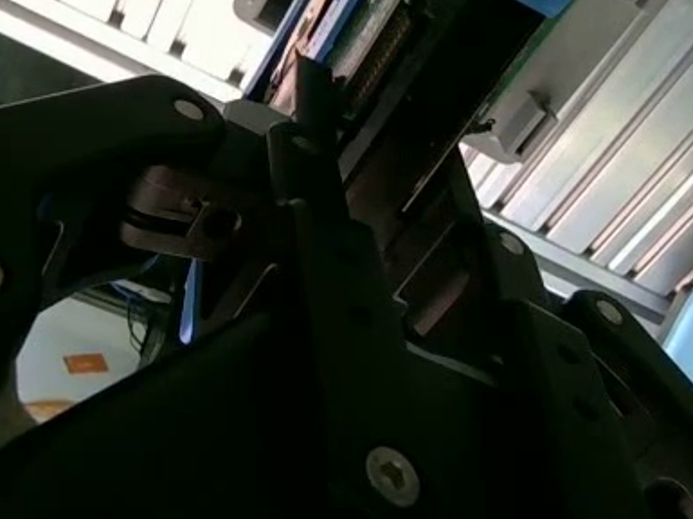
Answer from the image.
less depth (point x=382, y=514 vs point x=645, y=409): Point x=382, y=514
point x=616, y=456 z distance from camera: 8.5 cm
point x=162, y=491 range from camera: 6.3 cm
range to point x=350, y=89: 14.8 cm
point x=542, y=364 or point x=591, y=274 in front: Point x=542, y=364
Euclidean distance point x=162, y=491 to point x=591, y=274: 49.6 cm
